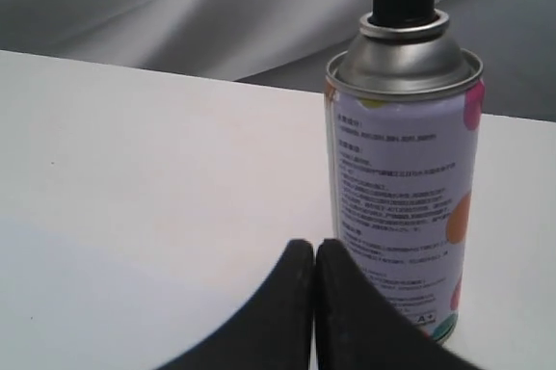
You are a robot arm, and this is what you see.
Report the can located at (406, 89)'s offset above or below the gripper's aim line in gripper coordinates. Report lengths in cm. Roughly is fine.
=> Move 4cm up.
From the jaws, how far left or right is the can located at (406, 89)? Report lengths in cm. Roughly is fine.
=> It's 3cm to the right.
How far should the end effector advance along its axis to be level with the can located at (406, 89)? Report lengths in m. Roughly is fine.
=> The can located at (406, 89) is 0.06m ahead.
